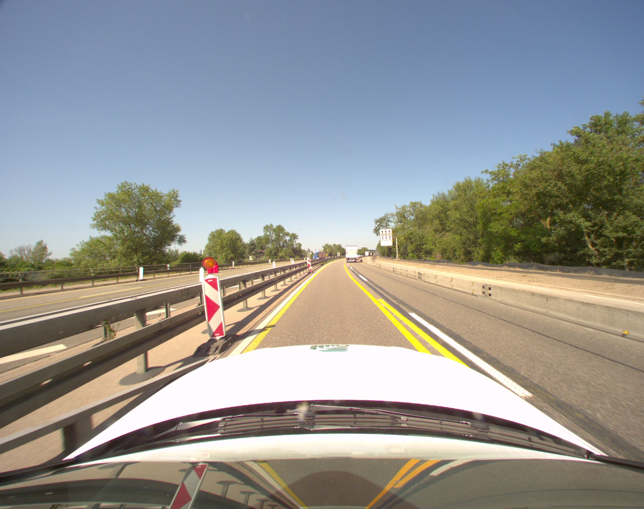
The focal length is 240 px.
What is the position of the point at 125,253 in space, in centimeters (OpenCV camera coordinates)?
(-2568, 10, 3083)

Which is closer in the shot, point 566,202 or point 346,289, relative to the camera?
point 346,289

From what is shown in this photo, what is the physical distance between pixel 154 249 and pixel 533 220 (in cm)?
4582

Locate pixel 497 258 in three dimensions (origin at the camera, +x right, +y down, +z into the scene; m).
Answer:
(16.50, 0.49, 23.21)

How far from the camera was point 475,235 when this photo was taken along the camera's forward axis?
89.7 ft

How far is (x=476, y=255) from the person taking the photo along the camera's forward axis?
26.5 metres

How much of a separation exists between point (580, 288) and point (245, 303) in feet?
40.3

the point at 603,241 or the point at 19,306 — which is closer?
the point at 19,306

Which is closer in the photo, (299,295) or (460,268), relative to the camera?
(299,295)

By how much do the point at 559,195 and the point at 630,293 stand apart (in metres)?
10.4

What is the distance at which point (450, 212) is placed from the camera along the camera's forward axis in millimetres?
67840

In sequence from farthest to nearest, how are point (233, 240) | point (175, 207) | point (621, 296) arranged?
point (233, 240) → point (175, 207) → point (621, 296)

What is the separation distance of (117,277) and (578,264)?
33989 millimetres

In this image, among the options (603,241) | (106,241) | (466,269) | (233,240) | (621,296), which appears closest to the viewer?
(621,296)

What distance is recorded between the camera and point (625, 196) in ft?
42.2

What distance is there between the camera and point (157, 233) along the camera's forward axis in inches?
1289

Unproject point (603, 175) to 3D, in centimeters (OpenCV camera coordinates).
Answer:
(1521, -423, 1325)

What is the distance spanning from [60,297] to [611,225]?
30430mm

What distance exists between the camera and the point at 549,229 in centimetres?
1939

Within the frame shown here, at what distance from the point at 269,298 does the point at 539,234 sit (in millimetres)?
21883

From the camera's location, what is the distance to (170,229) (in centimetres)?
3308

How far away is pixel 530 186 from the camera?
56.6 ft

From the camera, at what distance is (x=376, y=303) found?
7.39 metres
